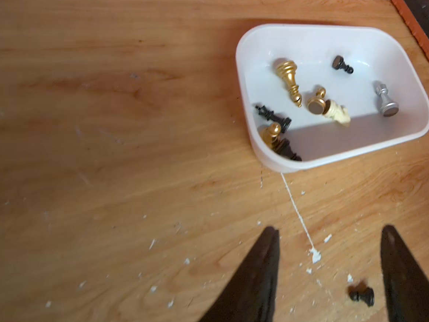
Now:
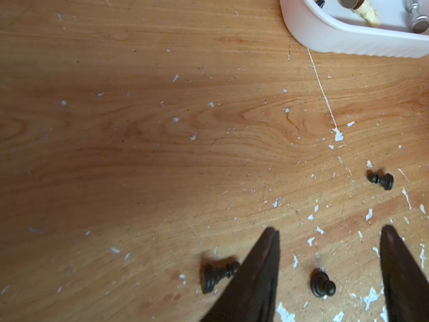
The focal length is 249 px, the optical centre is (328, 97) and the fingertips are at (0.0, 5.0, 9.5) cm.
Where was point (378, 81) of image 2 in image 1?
[354, 180]
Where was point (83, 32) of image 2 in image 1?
[66, 223]
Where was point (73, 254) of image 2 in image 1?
out of view
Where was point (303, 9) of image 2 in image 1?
[265, 153]
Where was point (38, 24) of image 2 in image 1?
[26, 229]
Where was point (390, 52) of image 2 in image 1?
[361, 152]
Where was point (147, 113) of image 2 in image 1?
[126, 290]
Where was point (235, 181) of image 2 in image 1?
out of view
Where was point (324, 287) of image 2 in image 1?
out of view
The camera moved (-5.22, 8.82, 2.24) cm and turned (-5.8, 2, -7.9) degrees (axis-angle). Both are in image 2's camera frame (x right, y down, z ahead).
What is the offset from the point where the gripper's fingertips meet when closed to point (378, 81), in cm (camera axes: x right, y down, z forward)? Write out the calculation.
In image 1: (354, 180)
Lens distortion: small, but non-square pixels can throw off triangulation
Depth by eye ~ 30.6 cm
Right of the camera ~ 6.2 cm
Down from the camera ~ -1.8 cm
From the fingertips = (right, down, depth) - fingertips = (6.2, -1.8, 30.6) - (0.0, 5.0, 9.5) = (6.2, -6.8, 21.1) cm
Between the fingers? no
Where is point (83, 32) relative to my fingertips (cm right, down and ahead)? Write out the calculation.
In image 1: (66, 223)
Lens distortion: small, but non-square pixels can throw off triangulation
Depth by eye ~ 17.8 cm
Right of the camera ~ -17.6 cm
Down from the camera ~ -4.3 cm
From the fingertips = (right, down, depth) - fingertips = (-17.6, -4.3, 17.8) - (0.0, 5.0, 9.5) = (-17.6, -9.3, 8.3) cm
Between the fingers? no
